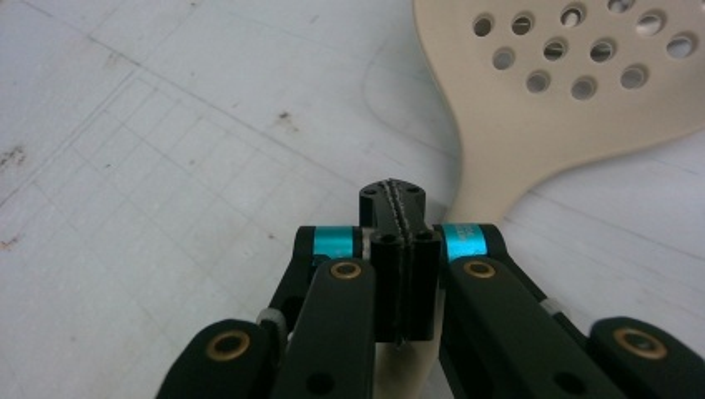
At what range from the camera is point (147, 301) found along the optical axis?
0.416ft

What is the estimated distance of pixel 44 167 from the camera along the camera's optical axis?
0.176 m

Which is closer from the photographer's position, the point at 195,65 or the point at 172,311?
the point at 172,311

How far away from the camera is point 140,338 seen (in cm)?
12.1

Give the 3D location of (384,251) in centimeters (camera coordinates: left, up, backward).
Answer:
(-0.7, -1.1, -7.4)

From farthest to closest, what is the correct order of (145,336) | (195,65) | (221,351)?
1. (195,65)
2. (145,336)
3. (221,351)

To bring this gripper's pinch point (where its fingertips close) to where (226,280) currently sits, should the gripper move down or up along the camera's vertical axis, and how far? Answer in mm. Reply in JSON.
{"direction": "down", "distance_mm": 19}

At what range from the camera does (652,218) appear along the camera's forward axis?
0.094m

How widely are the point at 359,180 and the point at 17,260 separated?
6.02 inches

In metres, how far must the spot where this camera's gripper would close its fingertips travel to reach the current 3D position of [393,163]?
0.024

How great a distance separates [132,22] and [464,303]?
246 millimetres

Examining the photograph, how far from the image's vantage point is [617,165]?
10.3 cm

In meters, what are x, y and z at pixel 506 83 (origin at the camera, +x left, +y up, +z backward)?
(-0.043, 0.032, -0.100)

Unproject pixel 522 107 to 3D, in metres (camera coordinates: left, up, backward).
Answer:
(-0.046, 0.025, -0.098)

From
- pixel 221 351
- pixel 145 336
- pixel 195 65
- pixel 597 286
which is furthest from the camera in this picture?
pixel 195 65

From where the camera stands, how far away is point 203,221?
135 millimetres

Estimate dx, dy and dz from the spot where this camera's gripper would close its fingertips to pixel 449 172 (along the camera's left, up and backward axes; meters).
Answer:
(-0.022, 0.017, -0.004)

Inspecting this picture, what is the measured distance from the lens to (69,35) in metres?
0.227

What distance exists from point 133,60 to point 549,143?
0.677ft

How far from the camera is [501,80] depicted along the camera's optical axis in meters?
0.100

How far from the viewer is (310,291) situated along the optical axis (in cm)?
6.3

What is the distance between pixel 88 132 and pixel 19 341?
0.097 meters

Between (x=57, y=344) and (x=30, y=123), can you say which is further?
(x=30, y=123)

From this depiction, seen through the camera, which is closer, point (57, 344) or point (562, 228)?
point (562, 228)

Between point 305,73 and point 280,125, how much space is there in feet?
0.088

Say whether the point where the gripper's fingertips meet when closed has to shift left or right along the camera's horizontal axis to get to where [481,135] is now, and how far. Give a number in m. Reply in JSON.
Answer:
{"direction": "right", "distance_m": 0.027}

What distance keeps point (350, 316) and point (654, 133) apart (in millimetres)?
101
